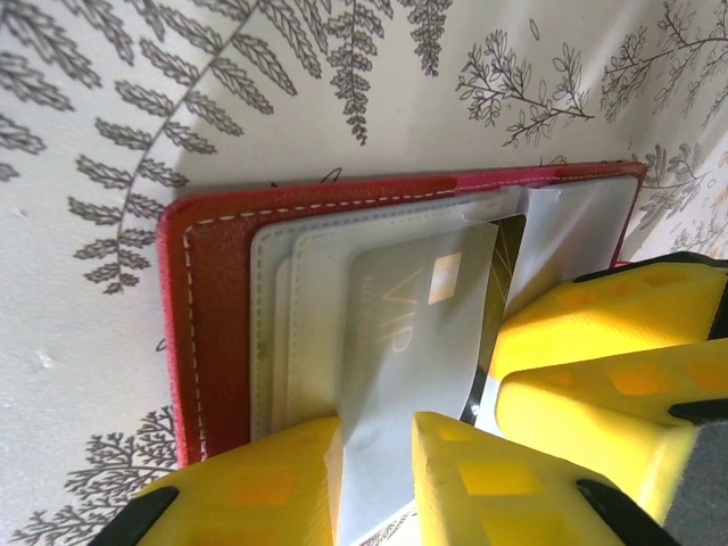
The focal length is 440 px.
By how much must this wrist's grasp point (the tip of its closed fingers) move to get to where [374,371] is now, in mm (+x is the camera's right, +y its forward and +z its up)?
(0, 3, 13)

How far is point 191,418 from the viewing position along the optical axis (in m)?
0.07

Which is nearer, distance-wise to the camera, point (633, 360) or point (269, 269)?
point (269, 269)

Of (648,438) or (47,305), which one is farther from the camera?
(648,438)

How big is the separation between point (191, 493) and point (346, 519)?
0.06 meters

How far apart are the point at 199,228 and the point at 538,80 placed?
8.4cm

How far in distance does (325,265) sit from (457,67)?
46 millimetres

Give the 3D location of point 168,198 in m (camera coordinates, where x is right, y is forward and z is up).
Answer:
(-0.028, 0.061, 0.010)

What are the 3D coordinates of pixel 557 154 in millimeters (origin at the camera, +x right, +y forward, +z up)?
(52, 121, 33)

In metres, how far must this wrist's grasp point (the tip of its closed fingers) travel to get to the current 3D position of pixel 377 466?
0.02

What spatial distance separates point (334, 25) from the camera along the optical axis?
66mm

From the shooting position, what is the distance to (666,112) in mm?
154

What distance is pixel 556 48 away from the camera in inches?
3.99

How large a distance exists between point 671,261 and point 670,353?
0.05 m

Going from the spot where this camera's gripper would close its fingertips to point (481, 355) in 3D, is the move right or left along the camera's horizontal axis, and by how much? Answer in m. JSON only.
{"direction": "right", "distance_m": 0.031}

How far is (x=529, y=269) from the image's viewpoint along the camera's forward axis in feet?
0.41

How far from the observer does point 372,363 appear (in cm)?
9.5

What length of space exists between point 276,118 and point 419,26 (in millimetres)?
31

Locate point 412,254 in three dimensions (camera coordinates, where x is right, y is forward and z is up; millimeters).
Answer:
(9, 89, 4)

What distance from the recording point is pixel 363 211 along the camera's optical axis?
0.260 ft

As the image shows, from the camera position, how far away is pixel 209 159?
6.3cm

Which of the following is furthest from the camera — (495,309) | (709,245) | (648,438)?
(709,245)

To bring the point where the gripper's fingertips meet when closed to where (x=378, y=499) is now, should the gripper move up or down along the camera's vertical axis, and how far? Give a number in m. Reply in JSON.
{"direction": "down", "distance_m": 0.028}

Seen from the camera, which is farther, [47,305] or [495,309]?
[495,309]

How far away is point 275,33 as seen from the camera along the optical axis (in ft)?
0.20

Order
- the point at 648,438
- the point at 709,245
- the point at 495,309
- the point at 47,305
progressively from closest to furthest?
the point at 47,305
the point at 648,438
the point at 495,309
the point at 709,245
